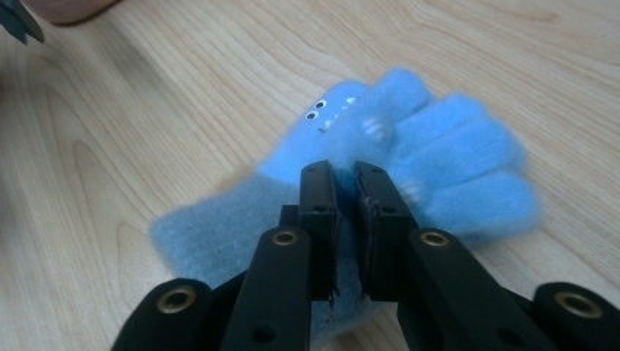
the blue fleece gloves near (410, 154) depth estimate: 99 millimetres
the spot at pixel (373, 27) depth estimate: 172 millimetres
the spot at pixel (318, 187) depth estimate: 85 millimetres
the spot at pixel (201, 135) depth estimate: 156 millimetres
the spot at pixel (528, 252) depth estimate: 114 millimetres
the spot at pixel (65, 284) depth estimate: 132 millimetres
